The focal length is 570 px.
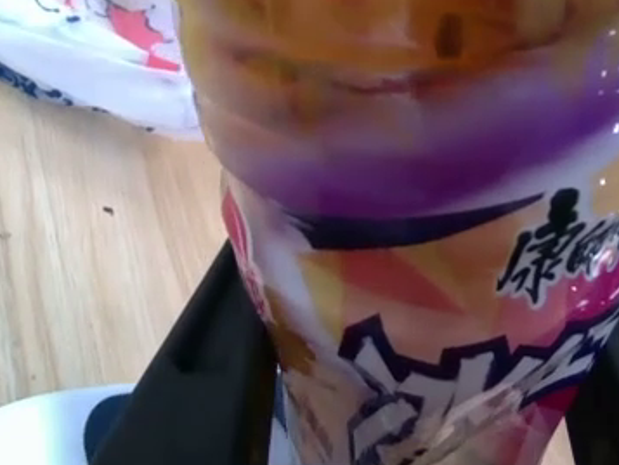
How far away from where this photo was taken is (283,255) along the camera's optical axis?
75 mm

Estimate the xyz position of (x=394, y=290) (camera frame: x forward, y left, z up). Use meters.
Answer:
(0.070, -0.011, -0.007)

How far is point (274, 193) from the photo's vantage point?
6.9 cm

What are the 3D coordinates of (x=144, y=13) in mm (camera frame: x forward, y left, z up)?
(412, 113, 154)

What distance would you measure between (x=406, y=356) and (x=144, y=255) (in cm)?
24.9

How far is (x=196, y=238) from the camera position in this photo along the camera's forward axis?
13.93 inches

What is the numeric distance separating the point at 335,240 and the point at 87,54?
0.22 m

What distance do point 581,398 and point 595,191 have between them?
0.04 m

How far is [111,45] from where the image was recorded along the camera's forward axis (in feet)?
0.83

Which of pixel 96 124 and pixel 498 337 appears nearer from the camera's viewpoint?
pixel 498 337

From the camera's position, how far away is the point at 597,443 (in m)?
0.08

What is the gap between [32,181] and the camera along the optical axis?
0.26 metres

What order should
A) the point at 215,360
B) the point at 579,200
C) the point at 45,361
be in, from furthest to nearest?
the point at 45,361 → the point at 215,360 → the point at 579,200

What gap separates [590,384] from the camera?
0.08 metres

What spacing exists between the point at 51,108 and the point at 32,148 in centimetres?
3.5

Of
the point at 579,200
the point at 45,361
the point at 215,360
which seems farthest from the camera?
the point at 45,361

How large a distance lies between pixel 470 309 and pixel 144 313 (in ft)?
0.77

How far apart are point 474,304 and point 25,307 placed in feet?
0.66

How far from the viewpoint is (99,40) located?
250mm

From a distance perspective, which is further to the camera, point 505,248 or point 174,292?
point 174,292

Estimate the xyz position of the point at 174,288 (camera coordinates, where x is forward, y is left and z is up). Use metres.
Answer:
(0.312, 0.070, -0.029)

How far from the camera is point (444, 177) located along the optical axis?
0.06 m

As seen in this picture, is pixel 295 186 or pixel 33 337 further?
pixel 33 337
